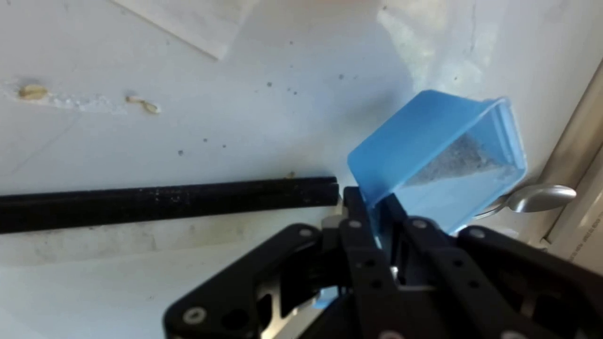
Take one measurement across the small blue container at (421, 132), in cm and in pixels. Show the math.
Physical span ≈ 6.7 cm
Edge pixels: (403, 107), (480, 211)
Apparent span = sqrt((480 - 403)^2 + (211 - 107)^2) = 129 px
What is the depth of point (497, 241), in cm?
11.4
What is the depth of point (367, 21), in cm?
16.2
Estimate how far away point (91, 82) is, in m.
0.142
